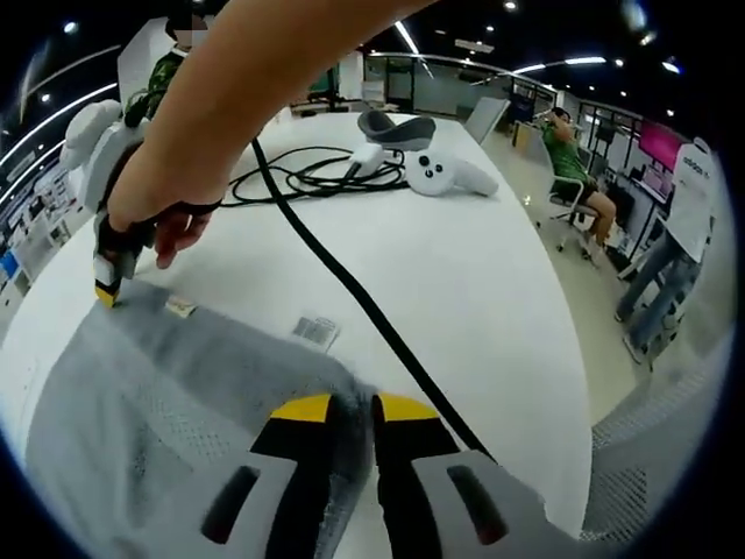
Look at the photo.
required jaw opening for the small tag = 2.0 cm.
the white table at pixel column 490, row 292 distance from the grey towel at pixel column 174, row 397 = 24.8 cm.
